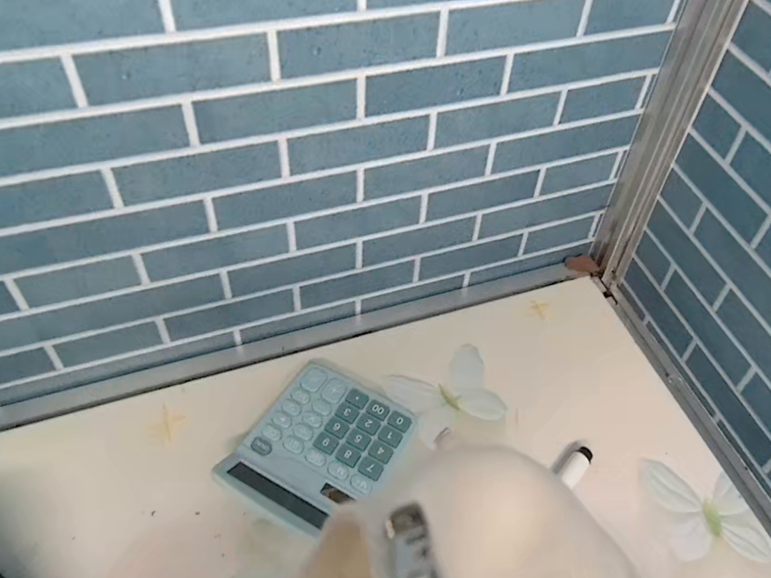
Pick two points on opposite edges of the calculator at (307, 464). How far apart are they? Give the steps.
True size ≈ 14.0 cm
Opposite edges: (266, 512), (374, 390)
Apparent size = √((374 − 266)² + (512 − 390)²) = 163 px
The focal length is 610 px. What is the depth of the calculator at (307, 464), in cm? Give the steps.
Depth = focal length × true size ÷ apparent size = 610 × 14.0 ÷ 163 = 52.4 cm
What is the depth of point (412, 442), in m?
0.551
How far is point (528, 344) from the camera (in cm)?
64.5
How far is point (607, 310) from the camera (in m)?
0.682
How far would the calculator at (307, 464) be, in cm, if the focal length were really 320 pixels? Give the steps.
Depth = focal length × true size ÷ apparent size = 320 × 14.0 ÷ 163 = 27.5 cm
